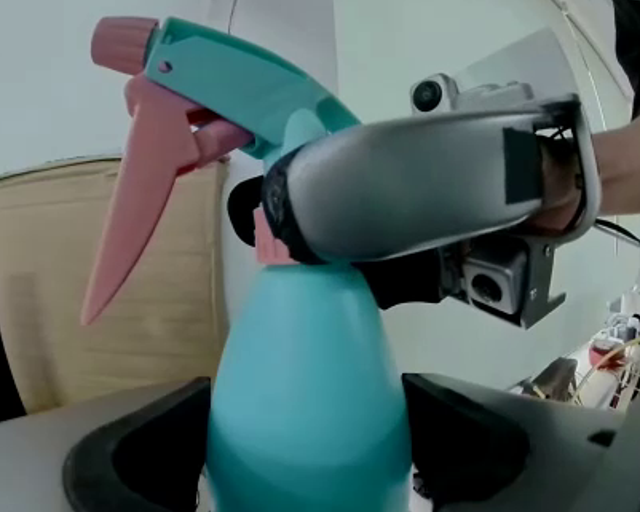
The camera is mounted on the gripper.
Which is closest to the camera between the teal spray bottle near 308,461 and the spot at pixel 505,334?
Answer: The nearer to the camera, of the teal spray bottle near 308,461 and the spot at pixel 505,334, is the teal spray bottle near 308,461.
Given the spot at pixel 147,88 and the spot at pixel 278,338, return the one closer to the camera.
Answer: Comparing the spot at pixel 147,88 and the spot at pixel 278,338, the smaller distance from the camera belongs to the spot at pixel 278,338.
the depth at the spot at pixel 257,302?
Answer: Judging by eye, the spot at pixel 257,302 is 0.055 m from the camera.
Looking at this photo, what's the depth of the spot at pixel 318,380?
Answer: The picture puts the spot at pixel 318,380 at a depth of 0.045 m.
What is the distance between the camera and the spot at pixel 168,102?
Answer: The spot at pixel 168,102 has a depth from the camera of 0.081 m.
Depth estimate for the spot at pixel 233,404, please.
Answer: The depth at the spot at pixel 233,404 is 0.047 m.
What distance is there between the teal spray bottle near 308,461 and the spot at pixel 318,380?
Answer: Between the teal spray bottle near 308,461 and the spot at pixel 318,380, the distance is 0.017 m.
